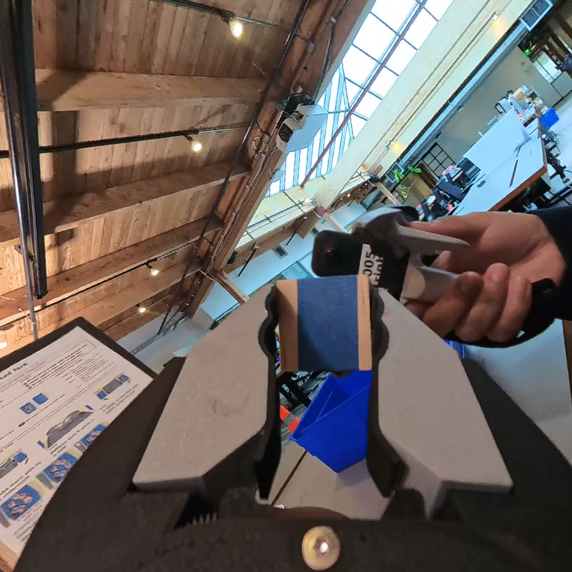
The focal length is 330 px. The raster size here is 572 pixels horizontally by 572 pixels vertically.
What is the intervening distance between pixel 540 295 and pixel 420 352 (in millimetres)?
172

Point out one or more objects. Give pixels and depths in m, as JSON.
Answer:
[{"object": "wooden cube", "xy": [324, 324], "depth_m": 0.132}, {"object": "timber ceiling", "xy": [126, 99], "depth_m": 2.927}, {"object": "blue bin", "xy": [336, 424], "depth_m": 0.477}, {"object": "instruction sheet", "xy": [20, 415], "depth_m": 0.577}]

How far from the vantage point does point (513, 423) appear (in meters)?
0.07

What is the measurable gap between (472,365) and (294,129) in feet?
14.19

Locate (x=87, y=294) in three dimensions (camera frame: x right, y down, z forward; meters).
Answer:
(-2.856, 0.186, 5.245)

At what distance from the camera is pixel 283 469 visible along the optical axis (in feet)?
2.49

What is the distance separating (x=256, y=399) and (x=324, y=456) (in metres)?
0.51

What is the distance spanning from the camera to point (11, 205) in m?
3.29

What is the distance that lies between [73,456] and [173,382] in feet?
1.96

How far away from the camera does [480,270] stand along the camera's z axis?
9.17 inches

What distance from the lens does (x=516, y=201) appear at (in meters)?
1.64

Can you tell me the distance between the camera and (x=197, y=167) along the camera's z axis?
16.136 feet

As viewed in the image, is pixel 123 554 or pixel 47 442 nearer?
pixel 123 554

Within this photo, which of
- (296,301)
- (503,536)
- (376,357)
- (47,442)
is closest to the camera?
(503,536)

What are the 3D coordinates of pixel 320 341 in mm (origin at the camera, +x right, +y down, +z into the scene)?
(15, 24, 132)

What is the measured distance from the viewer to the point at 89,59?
2.83m

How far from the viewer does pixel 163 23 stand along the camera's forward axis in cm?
303.2

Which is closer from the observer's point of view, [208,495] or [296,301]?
[208,495]
